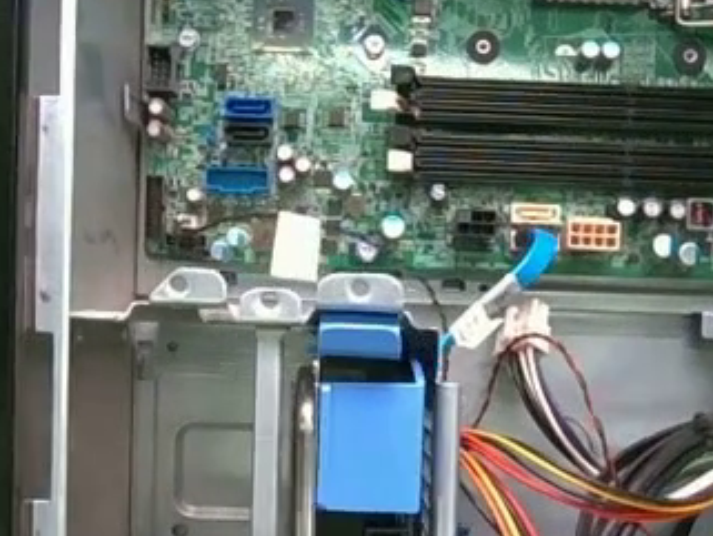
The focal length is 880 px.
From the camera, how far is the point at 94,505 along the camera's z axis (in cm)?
27.3

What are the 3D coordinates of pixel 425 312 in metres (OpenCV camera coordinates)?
(0.025, 0.017, 0.325)

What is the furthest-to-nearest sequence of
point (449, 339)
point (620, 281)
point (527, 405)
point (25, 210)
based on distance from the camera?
point (620, 281) → point (527, 405) → point (449, 339) → point (25, 210)

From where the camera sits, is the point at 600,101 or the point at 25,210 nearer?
the point at 25,210

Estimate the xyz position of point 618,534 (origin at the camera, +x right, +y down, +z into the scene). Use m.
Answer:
(0.084, 0.086, 0.274)

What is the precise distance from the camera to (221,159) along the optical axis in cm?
32.2

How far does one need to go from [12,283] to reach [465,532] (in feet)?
0.703

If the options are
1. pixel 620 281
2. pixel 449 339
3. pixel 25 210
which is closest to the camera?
pixel 25 210

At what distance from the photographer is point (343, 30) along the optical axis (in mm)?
327

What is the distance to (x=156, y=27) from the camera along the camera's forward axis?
1.069 ft

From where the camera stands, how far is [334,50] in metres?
0.326

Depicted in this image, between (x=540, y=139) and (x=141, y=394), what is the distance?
0.175 m

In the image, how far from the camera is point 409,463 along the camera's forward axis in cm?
17.7

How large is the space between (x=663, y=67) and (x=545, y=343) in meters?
0.110

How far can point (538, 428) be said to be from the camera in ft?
1.067

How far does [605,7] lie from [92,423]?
231 millimetres

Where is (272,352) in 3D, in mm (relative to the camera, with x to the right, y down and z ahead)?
(-17, 18, 180)

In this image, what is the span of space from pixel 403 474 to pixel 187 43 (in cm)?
20.3

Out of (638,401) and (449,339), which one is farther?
(638,401)

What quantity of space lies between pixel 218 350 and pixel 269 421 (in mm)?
155

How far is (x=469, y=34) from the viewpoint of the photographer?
0.327m

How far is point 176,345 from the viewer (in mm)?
332
